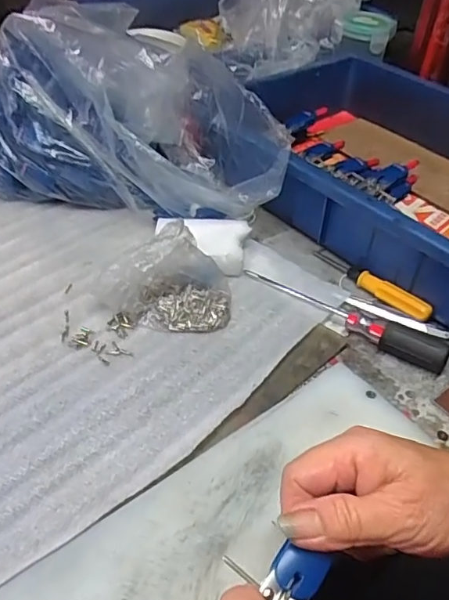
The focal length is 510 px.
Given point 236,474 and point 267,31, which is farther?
point 267,31

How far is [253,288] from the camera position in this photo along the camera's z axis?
17.21 inches

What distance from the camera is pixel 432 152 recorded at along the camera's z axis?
641 mm

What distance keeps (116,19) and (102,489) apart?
1.860ft

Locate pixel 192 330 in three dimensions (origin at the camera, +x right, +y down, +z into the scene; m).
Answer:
(-0.026, 0.025, 0.399)

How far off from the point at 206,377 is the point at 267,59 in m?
0.462

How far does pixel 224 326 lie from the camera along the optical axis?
40.3 centimetres

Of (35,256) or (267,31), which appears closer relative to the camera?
(35,256)

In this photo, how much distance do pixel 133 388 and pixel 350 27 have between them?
59.8 cm

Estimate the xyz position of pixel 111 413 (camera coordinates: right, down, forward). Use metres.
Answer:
(-0.076, 0.077, 0.339)

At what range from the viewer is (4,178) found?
0.508m

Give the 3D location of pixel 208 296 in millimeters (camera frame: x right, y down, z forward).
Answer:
(-13, -2, 414)

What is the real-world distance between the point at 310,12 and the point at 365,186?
0.287 meters

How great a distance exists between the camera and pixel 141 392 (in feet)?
1.159

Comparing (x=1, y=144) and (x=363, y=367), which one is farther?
(x=1, y=144)

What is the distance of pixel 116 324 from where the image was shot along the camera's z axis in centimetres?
40.0

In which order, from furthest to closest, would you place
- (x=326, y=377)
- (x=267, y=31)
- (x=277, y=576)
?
(x=267, y=31) > (x=326, y=377) > (x=277, y=576)

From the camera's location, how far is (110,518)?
0.906 ft

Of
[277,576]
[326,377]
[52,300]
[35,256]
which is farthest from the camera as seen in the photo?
[35,256]

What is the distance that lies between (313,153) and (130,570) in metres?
0.503

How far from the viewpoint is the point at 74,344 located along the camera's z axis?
383 mm

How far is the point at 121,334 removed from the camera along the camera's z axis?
39.5 cm

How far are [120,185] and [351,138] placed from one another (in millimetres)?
335
